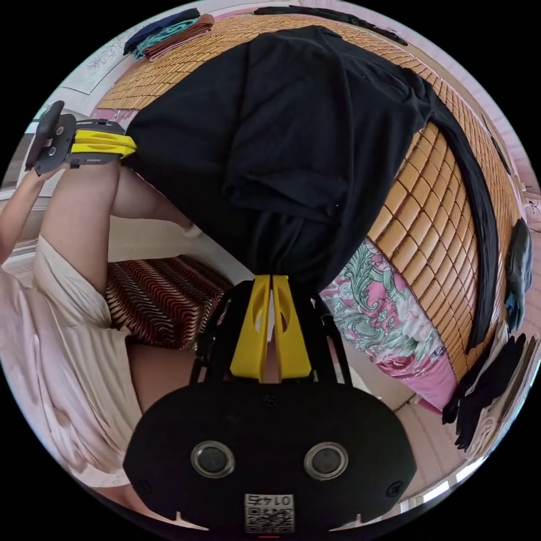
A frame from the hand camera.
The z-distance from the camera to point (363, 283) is 15.2 centimeters.
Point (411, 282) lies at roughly 14.0 centimeters from the camera.
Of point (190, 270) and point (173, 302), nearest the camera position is point (173, 302).
